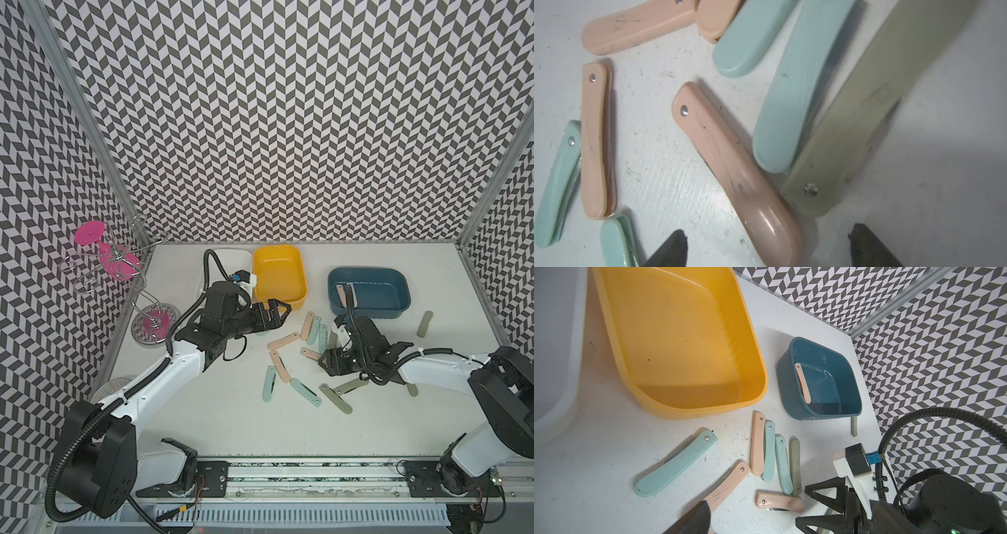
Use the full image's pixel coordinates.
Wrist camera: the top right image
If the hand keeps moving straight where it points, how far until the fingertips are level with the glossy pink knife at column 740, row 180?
0.019 m
